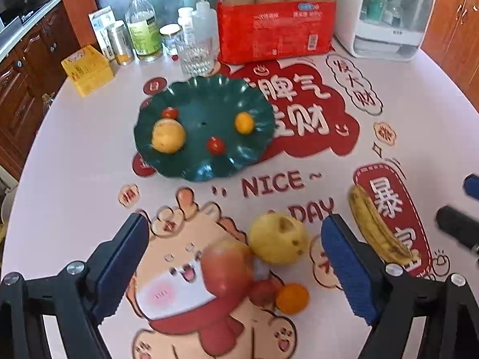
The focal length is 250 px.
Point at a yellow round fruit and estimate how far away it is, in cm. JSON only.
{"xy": [168, 138], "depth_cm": 37.3}
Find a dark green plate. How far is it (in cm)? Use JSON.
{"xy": [193, 174], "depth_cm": 35.9}
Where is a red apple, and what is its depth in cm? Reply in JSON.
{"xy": [228, 266], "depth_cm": 24.2}
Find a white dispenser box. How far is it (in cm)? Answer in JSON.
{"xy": [381, 9], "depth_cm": 47.4}
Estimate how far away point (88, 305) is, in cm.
5.8
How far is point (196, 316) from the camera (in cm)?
25.8
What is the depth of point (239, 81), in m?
0.47
